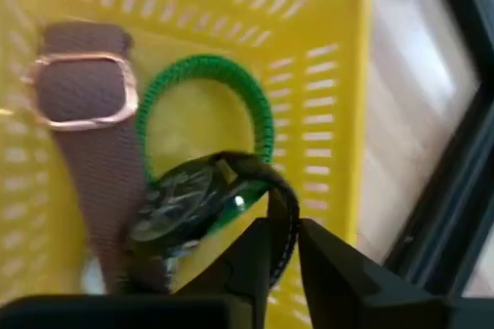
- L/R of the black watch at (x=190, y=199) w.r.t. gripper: Left
